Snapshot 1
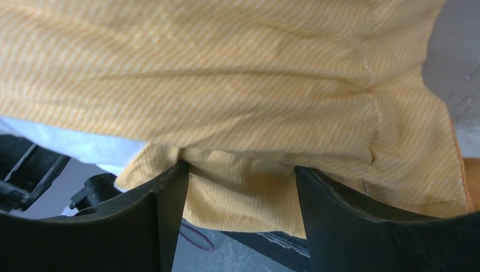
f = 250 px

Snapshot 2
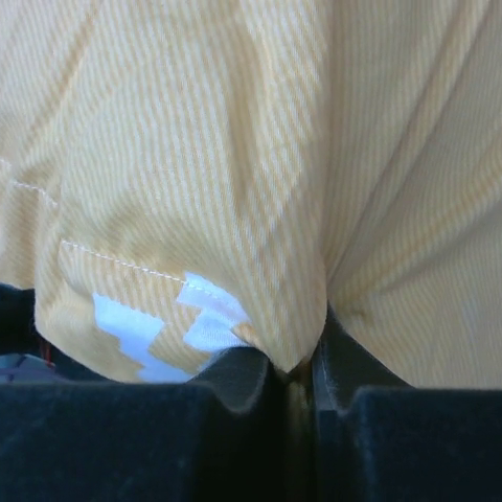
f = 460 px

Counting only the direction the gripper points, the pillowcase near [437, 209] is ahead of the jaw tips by 0.017 m.
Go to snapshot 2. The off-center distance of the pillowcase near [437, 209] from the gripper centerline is 0.043 m right.
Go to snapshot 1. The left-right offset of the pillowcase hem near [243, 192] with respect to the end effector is 0.001 m right.
